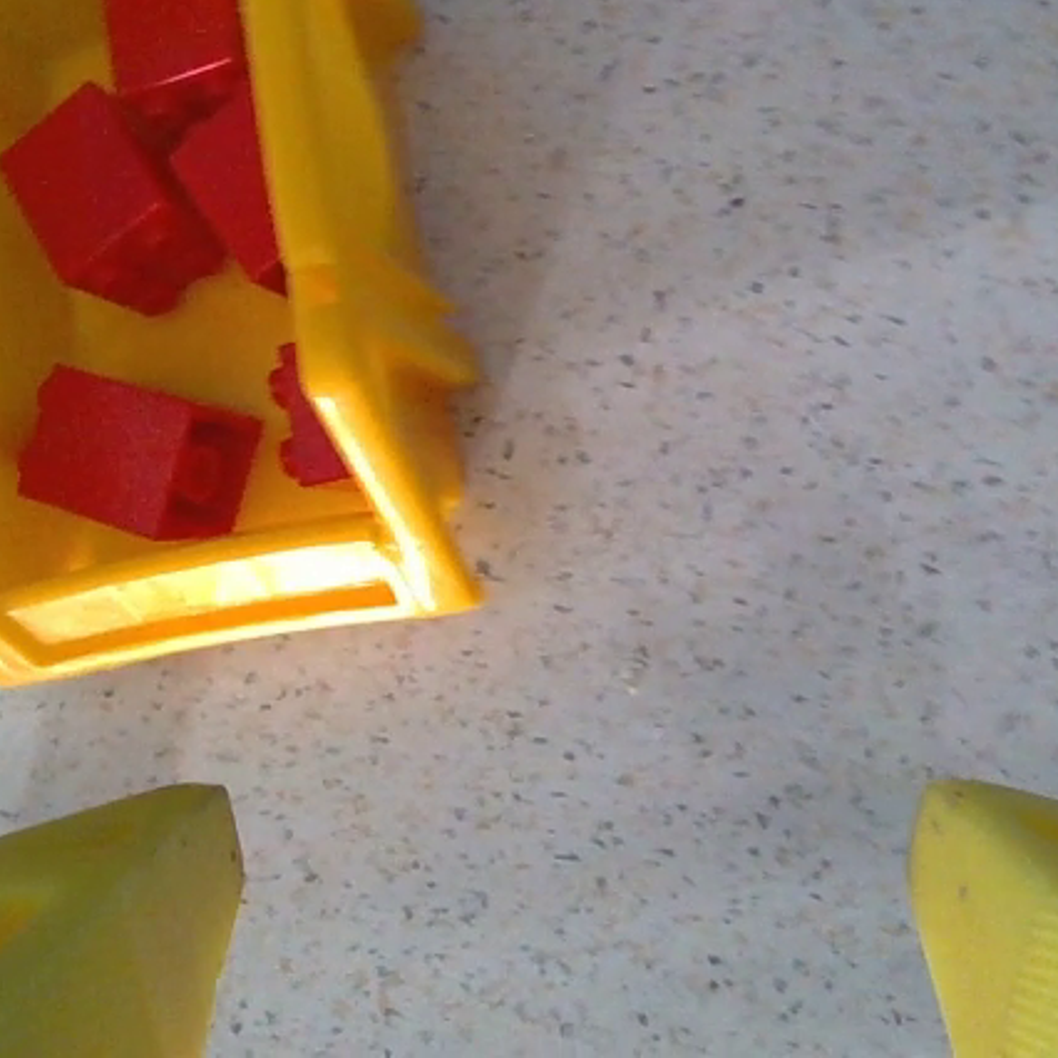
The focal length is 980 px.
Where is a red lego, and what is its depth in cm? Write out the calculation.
Location: (137, 460)
Opposite edges: (116, 525), (157, 390)
Size in the image = sqrt((157 - 116)^2 + (525 - 390)^2) = 141 px
Actual size ≈ 3.1 cm
Distance = focal length * actual size / size in the image = 980 * 3.1 / 141 = 21.5 cm
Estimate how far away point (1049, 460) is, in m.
0.200
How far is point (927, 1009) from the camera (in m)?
0.199
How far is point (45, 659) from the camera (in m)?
0.214
